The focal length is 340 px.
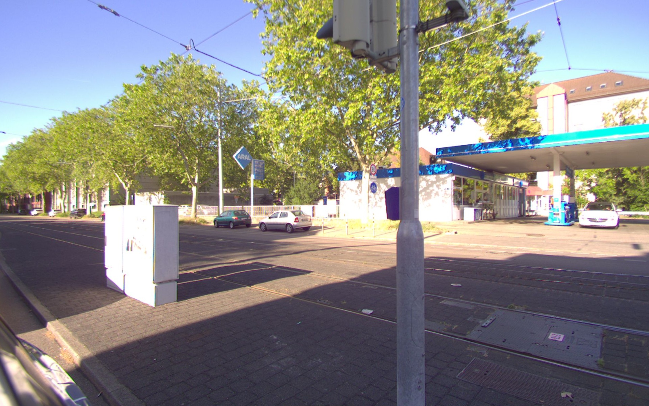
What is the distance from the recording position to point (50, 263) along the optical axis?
8787 mm

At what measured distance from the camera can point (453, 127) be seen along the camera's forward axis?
67.8 feet

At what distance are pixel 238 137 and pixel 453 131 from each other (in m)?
21.4

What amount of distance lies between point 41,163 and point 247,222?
5087 cm

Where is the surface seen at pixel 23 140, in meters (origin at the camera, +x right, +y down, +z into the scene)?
(-57.46, -11.57, 65.56)

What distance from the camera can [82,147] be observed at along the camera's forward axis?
38.6m

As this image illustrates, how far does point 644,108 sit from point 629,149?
31262 millimetres

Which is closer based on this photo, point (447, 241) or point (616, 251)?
point (616, 251)

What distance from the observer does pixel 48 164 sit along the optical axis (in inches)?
2320

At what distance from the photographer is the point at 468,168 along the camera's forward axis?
82.2ft

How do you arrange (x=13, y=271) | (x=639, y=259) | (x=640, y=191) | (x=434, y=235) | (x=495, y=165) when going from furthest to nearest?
(x=640, y=191) > (x=495, y=165) > (x=434, y=235) > (x=639, y=259) > (x=13, y=271)

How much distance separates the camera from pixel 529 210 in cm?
4062

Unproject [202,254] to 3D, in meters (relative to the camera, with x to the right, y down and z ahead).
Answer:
(-3.45, 1.53, 9.97)

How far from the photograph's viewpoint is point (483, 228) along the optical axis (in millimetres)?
18886

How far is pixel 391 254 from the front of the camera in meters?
9.85

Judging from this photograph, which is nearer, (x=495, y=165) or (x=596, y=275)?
(x=596, y=275)

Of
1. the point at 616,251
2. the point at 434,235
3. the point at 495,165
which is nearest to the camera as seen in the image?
the point at 616,251

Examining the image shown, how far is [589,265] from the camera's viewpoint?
25.6 feet

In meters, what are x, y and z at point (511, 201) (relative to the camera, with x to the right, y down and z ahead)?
(20.28, -0.01, 35.63)

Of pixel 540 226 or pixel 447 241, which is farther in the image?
pixel 540 226

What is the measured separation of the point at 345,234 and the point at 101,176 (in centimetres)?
4051

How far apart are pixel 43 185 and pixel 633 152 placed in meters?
87.5

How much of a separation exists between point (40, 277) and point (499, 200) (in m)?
33.9
